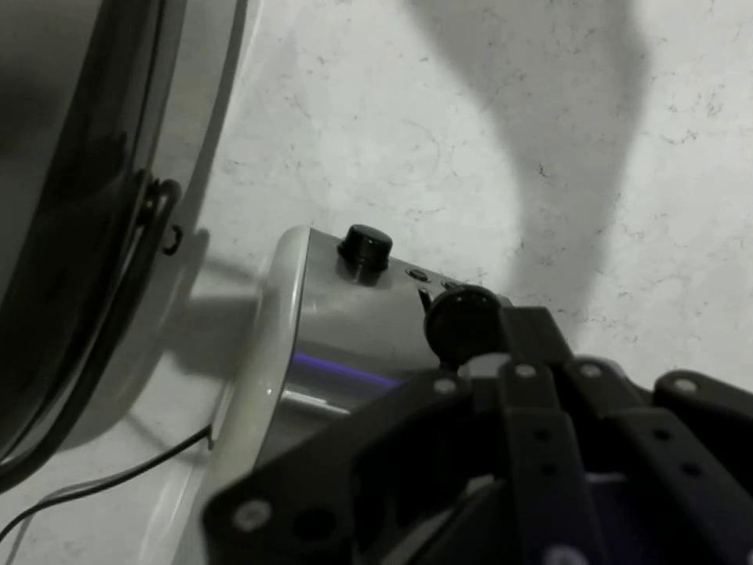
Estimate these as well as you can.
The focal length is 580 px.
1. What distance separates the round black knob near (366, 246) from the camera?
(a) 30 centimetres (b) 62 centimetres
(a)
2. Test: the round black knob near (366, 246) width greater than 4.6 centimetres?
(a) No (b) Yes
(a)
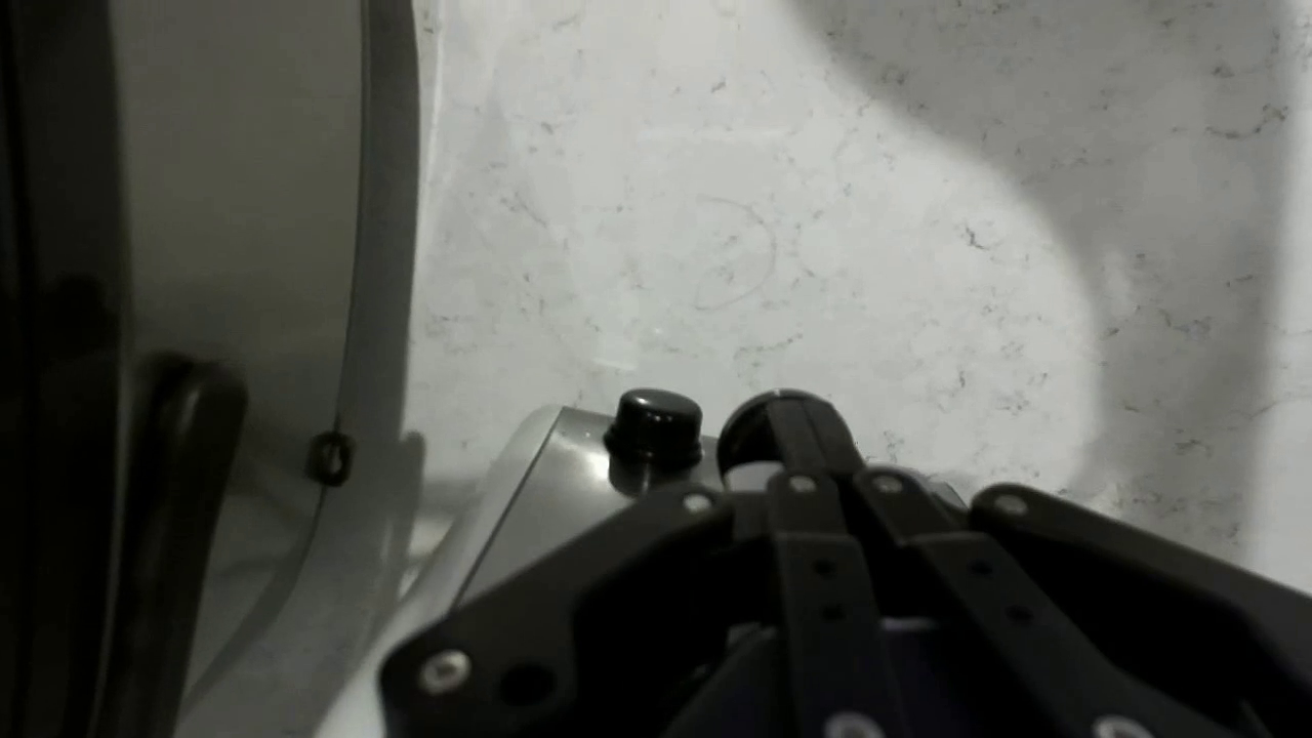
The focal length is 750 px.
3. What distance separates the round black knob near (653, 434) from the camera?
(a) 14 centimetres (b) 21 centimetres (c) 50 centimetres (d) 33 centimetres
(b)
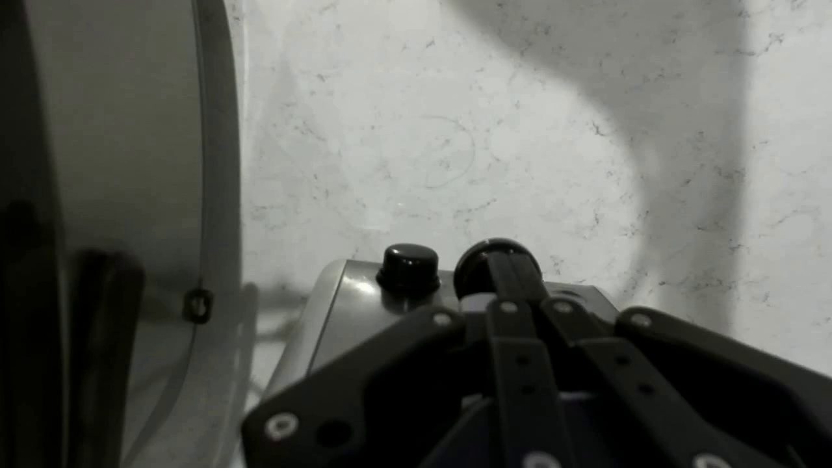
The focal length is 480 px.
4. What distance separates the round black knob near (408, 278) from the camera?
(a) 13 centimetres (b) 21 centimetres (c) 8 centimetres
(b)
